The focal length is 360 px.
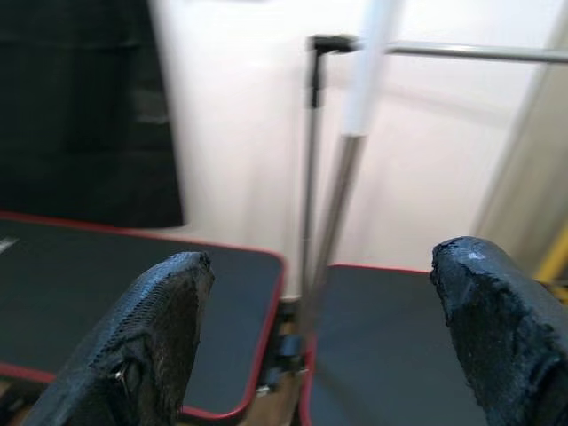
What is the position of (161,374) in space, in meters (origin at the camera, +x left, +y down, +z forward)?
(0.025, 0.033, 0.072)

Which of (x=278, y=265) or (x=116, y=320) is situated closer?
(x=116, y=320)

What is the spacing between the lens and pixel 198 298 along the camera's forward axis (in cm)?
9.3

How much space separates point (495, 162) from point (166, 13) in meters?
0.769

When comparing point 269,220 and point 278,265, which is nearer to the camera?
point 278,265

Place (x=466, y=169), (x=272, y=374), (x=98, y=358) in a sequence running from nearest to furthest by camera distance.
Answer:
(x=98, y=358) → (x=272, y=374) → (x=466, y=169)

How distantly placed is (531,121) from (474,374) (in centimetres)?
88.9

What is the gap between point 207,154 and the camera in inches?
31.97

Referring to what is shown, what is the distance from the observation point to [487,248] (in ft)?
0.281

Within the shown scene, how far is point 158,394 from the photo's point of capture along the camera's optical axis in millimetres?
71

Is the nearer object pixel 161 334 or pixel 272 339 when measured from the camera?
pixel 161 334

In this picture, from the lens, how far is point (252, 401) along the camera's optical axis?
0.439m

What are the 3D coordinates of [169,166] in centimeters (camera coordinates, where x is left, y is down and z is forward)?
(24.9, -9.1, 77.9)

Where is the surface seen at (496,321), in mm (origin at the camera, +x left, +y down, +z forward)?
(-43, 23, 72)

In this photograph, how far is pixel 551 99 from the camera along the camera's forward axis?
2.666 feet

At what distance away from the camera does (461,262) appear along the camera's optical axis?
84 mm

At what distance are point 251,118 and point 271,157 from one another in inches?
3.95

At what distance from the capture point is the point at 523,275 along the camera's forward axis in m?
0.074

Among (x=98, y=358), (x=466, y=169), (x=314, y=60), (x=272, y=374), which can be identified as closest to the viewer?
(x=98, y=358)

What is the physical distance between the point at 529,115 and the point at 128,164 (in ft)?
2.859

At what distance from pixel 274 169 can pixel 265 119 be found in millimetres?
124

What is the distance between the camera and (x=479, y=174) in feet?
2.805

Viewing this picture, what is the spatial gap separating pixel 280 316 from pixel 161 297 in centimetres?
49.3
